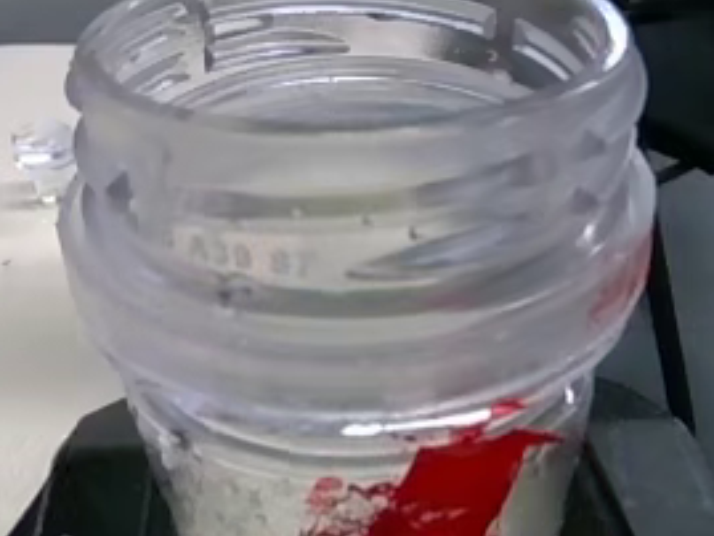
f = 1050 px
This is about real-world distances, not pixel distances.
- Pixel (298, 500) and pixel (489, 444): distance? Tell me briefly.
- From pixel (298, 500) to pixel (489, 444) it is 1.2 cm.
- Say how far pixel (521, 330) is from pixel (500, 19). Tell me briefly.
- Going straight from pixel (521, 330) to pixel (500, 19) covers 2.5 cm.
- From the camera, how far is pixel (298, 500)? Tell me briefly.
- Measured from the camera, pixel (298, 500) is 6.6 cm away.
